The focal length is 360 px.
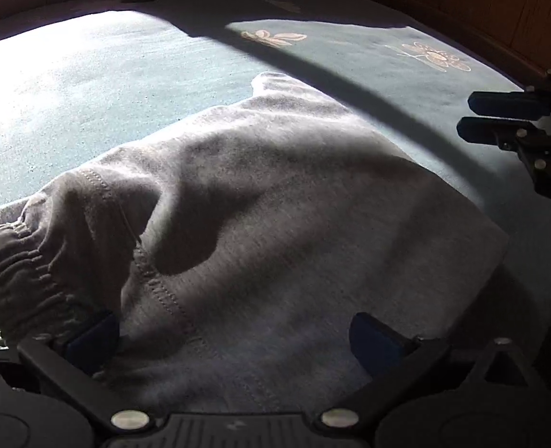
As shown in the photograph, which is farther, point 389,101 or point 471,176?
point 389,101

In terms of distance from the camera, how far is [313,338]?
147 millimetres

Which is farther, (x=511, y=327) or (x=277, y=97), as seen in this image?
(x=277, y=97)

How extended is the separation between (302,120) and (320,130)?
0.053 ft

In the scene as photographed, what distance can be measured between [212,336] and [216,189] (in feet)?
0.253

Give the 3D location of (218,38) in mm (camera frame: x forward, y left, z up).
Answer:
(483, 79, 280)

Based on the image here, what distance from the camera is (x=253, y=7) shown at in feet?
2.138

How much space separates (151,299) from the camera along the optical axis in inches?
5.63

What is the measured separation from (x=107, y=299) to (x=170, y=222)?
4.7 centimetres

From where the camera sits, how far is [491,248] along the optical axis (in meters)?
0.205

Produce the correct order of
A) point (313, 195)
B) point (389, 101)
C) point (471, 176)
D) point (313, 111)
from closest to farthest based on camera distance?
point (313, 195), point (313, 111), point (471, 176), point (389, 101)

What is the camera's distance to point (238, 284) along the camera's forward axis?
6.15 inches

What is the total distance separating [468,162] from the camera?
35.8 centimetres

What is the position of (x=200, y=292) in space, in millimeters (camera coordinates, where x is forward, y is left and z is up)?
(150, 32, -30)

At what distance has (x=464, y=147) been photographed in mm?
379

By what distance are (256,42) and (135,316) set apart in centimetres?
46.9

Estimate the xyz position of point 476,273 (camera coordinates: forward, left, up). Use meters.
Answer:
(0.187, -0.120, -0.028)

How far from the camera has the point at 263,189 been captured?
0.645 feet

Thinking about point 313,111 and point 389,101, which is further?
point 389,101

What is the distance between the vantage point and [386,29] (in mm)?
732

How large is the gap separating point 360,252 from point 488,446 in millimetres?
135

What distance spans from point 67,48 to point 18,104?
168 mm

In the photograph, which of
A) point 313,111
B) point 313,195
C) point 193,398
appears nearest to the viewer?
point 193,398
